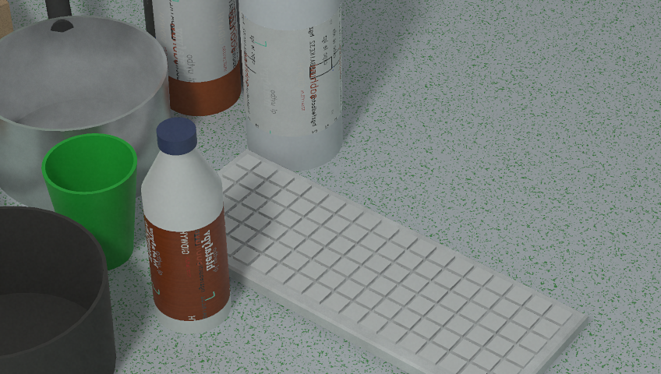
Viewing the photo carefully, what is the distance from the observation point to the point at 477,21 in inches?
66.97

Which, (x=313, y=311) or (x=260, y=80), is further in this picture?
(x=260, y=80)

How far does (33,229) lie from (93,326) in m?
0.130

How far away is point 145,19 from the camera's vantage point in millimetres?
1647

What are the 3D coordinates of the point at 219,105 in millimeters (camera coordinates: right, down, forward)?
(-104, -76, 1589)

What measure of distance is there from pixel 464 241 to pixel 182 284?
0.855 ft

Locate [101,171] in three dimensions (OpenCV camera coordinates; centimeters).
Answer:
(-19.4, -1.4, 143.6)

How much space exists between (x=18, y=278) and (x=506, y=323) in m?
0.401

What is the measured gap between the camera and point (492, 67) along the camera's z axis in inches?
64.64

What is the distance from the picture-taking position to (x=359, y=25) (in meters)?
1.699

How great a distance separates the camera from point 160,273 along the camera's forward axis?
134.0 cm

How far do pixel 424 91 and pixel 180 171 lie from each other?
1.307ft

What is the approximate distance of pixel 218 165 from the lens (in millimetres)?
1535

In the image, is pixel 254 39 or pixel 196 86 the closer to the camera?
pixel 254 39

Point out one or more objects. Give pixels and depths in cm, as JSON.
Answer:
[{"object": "bottle", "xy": [185, 233], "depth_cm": 130.2}, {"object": "cup", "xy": [92, 173], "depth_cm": 143.7}]

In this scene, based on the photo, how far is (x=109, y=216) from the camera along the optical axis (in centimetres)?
138.5

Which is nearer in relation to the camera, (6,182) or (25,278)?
(25,278)

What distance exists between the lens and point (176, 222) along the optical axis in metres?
1.295
